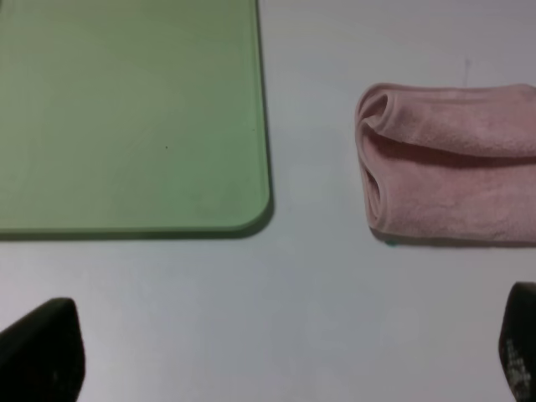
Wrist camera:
How far are the fingers' ends from the green tray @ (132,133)? Roughly is fine. Tell me briefly.
Answer:
368 mm away.
How big is the sideways gap from the hand to the towel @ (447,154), and which way? Roughly is fine. Tell me briefly.
Answer:
Maybe 154 mm to the right.
